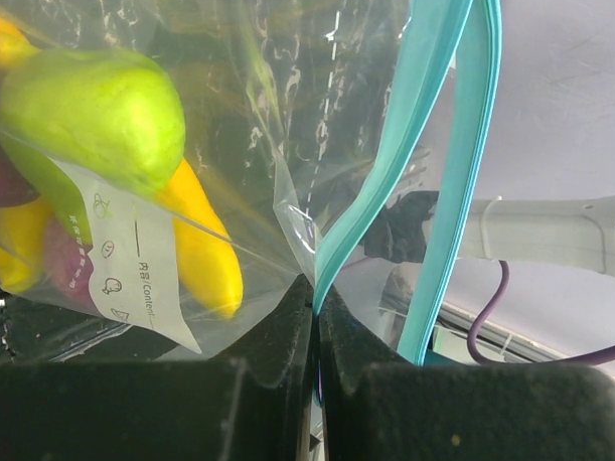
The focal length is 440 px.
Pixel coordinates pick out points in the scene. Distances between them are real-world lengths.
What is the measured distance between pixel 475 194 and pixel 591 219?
398 mm

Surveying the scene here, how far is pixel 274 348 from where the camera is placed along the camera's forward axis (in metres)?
0.084

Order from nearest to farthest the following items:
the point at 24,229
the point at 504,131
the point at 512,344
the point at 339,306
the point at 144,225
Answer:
the point at 339,306 → the point at 144,225 → the point at 24,229 → the point at 504,131 → the point at 512,344

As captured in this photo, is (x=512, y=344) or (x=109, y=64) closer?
(x=109, y=64)

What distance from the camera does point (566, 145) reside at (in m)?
0.647

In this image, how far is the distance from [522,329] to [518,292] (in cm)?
7.5

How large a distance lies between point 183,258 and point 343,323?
14.5 cm

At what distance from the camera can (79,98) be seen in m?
0.185

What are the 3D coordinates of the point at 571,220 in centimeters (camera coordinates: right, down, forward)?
(23.4, -0.8, 37.5)

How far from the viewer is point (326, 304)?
0.113 metres

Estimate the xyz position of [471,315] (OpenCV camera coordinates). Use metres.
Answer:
(0.312, 0.161, 0.814)

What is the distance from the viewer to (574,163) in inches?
25.54

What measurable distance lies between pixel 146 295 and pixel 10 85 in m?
0.110

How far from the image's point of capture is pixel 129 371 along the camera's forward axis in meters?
0.033

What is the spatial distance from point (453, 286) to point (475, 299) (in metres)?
0.047

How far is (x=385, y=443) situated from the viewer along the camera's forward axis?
0.033 metres

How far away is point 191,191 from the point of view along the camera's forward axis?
0.224m

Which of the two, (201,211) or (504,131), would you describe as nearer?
(201,211)

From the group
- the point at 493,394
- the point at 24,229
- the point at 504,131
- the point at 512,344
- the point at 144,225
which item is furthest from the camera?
the point at 512,344

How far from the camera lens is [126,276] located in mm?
182

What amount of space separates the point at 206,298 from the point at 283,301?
122mm

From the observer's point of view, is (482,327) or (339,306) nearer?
(339,306)

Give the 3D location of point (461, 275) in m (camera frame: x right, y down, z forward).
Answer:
(0.294, 0.085, 0.820)
